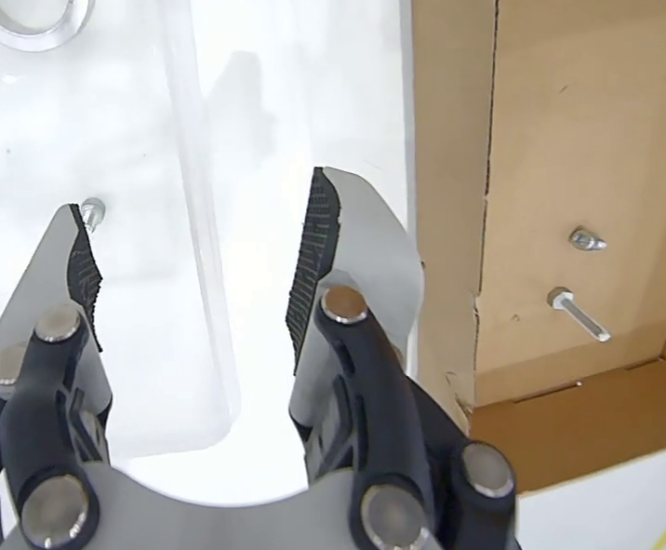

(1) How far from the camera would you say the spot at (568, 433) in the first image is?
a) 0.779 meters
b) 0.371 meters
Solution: b
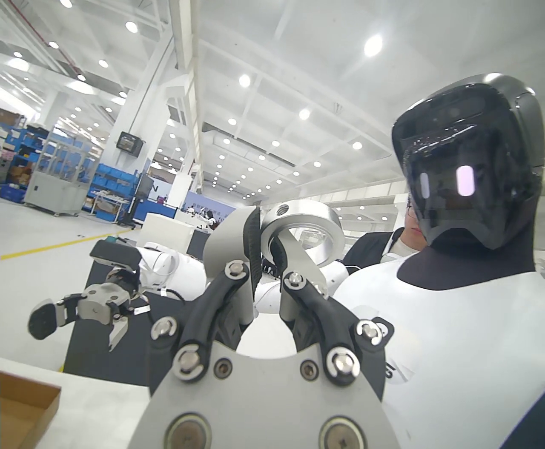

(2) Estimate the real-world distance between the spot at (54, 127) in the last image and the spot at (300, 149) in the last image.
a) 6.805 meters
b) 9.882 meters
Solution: a
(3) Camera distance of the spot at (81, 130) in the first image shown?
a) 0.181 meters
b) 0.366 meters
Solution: a
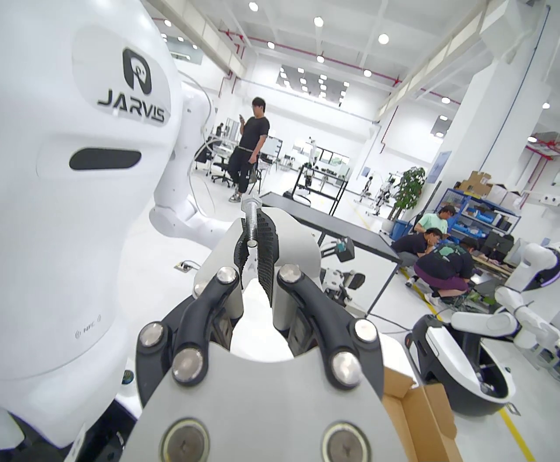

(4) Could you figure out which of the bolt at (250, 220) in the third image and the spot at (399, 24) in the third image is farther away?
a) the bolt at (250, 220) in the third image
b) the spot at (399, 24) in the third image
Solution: b
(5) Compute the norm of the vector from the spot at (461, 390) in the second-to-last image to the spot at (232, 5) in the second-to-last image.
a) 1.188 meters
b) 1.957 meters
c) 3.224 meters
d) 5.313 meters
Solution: d
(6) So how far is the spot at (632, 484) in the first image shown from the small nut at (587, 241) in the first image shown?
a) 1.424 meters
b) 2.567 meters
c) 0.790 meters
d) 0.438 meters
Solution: b
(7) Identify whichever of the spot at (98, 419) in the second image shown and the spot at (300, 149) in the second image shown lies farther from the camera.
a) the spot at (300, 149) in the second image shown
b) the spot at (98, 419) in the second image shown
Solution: a
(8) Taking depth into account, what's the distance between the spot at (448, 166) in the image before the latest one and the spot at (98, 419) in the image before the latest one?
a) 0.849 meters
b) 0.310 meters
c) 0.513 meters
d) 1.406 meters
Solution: a
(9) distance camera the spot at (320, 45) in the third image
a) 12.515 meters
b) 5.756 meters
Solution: b
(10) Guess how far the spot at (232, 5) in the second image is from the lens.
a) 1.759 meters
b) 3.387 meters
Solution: b
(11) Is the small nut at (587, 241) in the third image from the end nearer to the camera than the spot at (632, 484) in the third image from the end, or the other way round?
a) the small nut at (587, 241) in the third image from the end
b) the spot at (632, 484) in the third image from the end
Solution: a
